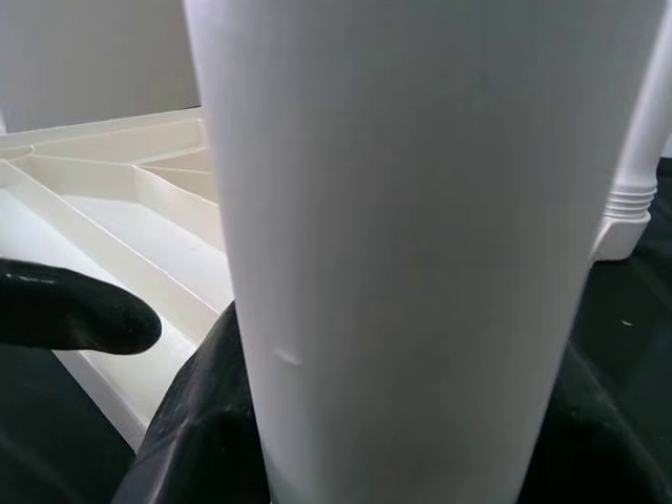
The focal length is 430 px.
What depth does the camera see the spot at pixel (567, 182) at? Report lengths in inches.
The spot at pixel (567, 182) sits about 1.9 inches away.

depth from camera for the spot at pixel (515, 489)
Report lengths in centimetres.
The depth is 6.1 centimetres.

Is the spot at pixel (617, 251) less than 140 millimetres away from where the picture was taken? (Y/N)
N

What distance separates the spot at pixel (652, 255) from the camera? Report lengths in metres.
It's about 0.327 metres away.

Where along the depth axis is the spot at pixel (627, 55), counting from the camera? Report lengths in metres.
I'd say 0.045 metres.

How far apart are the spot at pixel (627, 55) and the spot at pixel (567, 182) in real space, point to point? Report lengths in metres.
Best guess: 0.014 metres.

